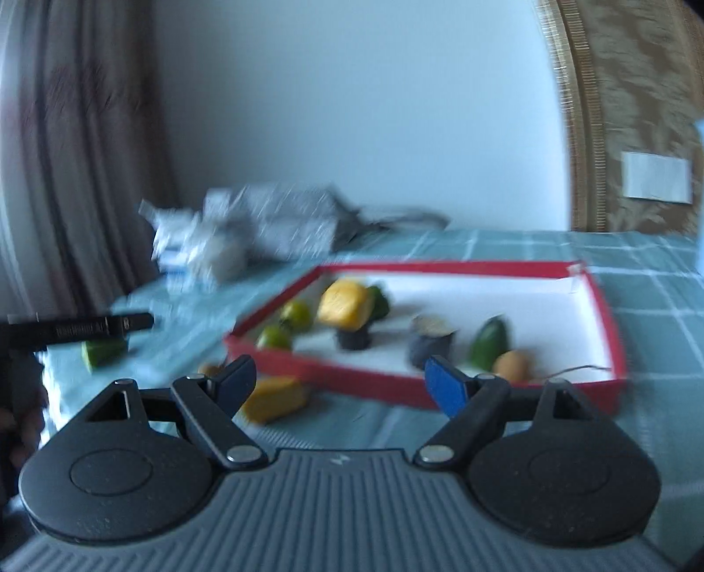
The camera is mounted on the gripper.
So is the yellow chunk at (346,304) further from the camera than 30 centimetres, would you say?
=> no
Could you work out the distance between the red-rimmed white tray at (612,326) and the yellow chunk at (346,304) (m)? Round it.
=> approx. 0.21 metres
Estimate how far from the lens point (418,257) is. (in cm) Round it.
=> approx. 47 centimetres
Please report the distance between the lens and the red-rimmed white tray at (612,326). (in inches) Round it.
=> approx. 7 inches
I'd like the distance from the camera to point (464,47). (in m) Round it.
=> approx. 0.54 metres
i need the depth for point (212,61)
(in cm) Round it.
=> approx. 83 centimetres
